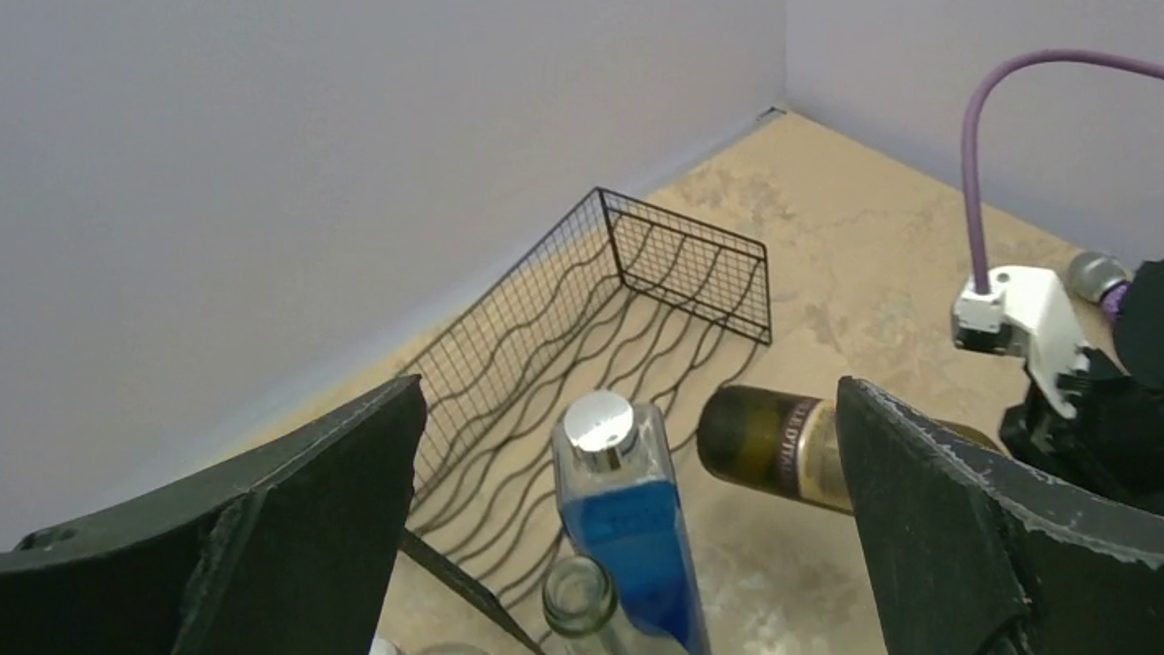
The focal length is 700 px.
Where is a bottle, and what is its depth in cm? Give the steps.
Position in the image: (611, 453)
Edge pixels: (572, 540), (682, 518)
Size in the image = sqrt((682 - 572)**2 + (540 - 518)**2) = 112 px
Real size ~ 5.7 cm
Depth = focal length * real size / size in the image = 700 * 5.7 / 112 = 35.6 cm
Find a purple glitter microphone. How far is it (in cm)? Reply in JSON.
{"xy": [1096, 275], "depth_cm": 71.4}
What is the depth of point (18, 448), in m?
0.625
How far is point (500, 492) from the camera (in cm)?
65.6
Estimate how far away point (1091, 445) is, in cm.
34.1
